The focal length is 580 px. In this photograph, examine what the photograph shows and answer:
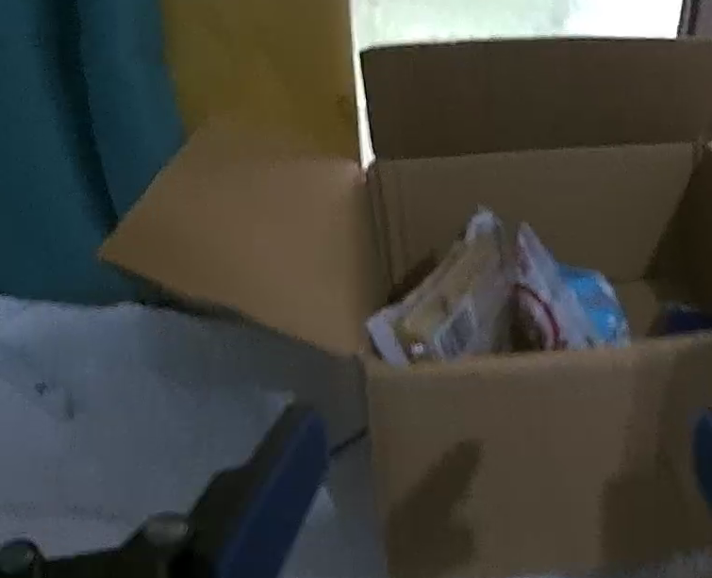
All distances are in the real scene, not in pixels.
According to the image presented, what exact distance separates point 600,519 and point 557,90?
26.3 cm

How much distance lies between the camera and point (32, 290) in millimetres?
462

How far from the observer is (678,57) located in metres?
0.311

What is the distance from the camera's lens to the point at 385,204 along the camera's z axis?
1.386ft

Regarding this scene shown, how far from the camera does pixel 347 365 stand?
415 mm

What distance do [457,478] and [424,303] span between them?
96 mm

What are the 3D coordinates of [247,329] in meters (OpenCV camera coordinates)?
(-0.086, 0.031, 0.451)

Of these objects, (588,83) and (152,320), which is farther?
(152,320)

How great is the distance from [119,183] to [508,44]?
0.274m

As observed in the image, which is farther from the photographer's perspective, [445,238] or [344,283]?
[445,238]

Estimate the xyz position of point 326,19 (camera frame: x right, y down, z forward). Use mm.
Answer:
(-25, -166, 338)

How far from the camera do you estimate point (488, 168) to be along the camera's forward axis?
40.9cm

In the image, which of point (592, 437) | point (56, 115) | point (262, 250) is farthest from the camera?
point (56, 115)

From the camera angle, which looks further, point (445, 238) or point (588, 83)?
point (445, 238)

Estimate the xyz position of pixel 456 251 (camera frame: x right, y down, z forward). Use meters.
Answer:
(0.058, -0.022, 0.331)

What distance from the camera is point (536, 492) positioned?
0.713 feet

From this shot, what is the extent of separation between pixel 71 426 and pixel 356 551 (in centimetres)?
20.8

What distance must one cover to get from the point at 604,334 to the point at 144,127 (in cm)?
31.2

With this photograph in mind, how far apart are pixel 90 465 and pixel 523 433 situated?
26.6 centimetres

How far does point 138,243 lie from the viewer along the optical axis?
0.770 ft

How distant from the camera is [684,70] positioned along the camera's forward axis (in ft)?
1.048

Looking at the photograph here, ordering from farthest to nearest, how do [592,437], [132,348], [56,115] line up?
1. [132,348]
2. [56,115]
3. [592,437]

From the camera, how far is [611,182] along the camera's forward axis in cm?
40.9
